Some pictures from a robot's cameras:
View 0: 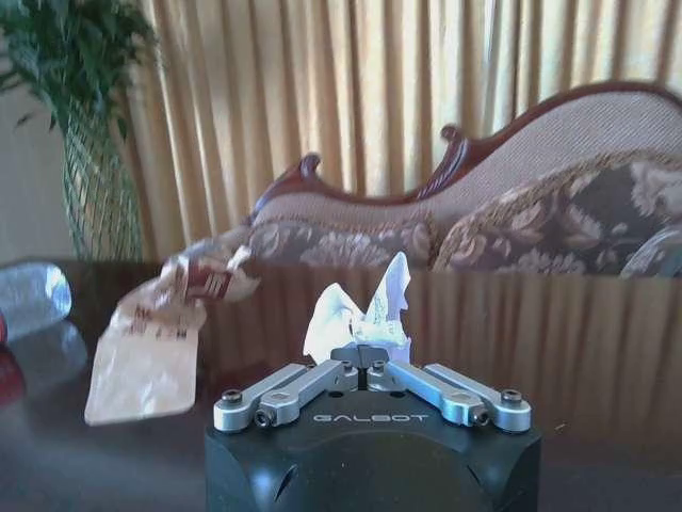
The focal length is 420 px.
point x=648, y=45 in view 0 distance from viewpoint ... 1.76 meters.
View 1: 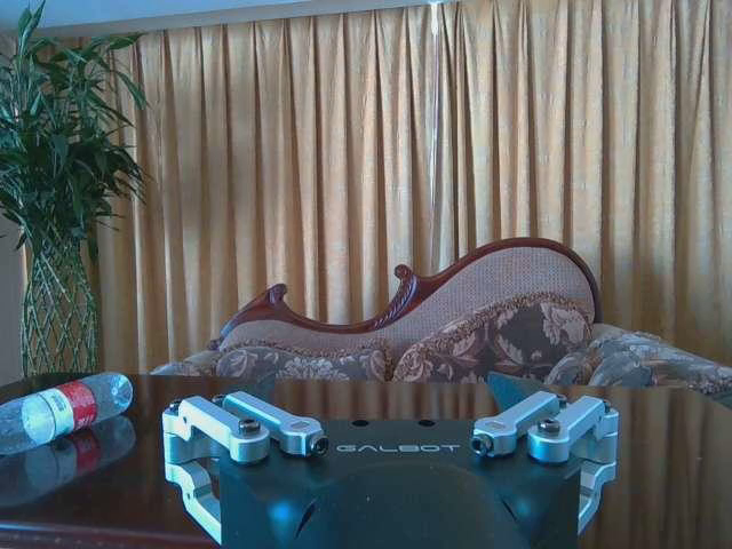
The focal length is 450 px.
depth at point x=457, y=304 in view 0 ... 0.40 meters.
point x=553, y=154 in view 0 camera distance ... 1.41 meters.
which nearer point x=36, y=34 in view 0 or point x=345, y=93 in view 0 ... Point x=36, y=34 in view 0.
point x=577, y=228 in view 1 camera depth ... 2.39 meters.
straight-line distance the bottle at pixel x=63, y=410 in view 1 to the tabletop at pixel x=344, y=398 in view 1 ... 0.37 meters.
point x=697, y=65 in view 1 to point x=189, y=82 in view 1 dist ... 2.74 meters.
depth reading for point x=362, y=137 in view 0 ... 2.18 meters.
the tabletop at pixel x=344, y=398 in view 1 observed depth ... 0.69 meters.
